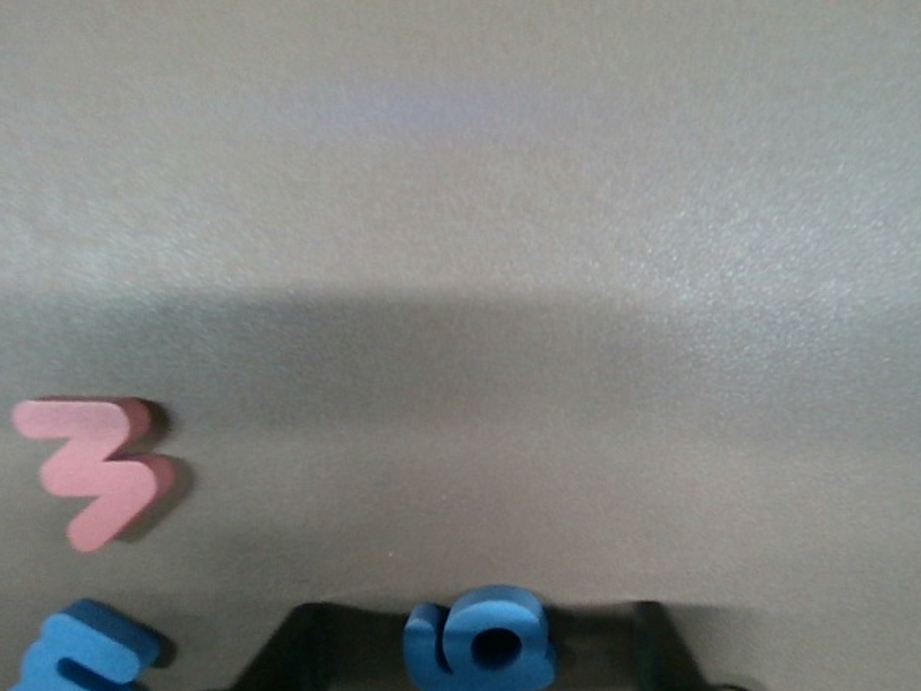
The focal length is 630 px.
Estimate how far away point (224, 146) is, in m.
0.135
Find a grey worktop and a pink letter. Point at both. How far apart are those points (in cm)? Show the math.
Grey worktop: at (649, 244), depth ≈ 13.6 cm
Pink letter: at (98, 467), depth ≈ 13.7 cm
Offset across the image ≈ 13.1 cm
Depth offset = 13.7 − 13.6 = 0.1 cm
Total distance = √(offset across the image² + depth offset²) = √(13.1² + 0.1²) = 13.1 cm
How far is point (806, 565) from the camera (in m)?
0.144
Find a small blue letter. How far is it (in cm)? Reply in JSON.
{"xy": [482, 648], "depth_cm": 14.5}
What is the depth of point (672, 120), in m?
0.133
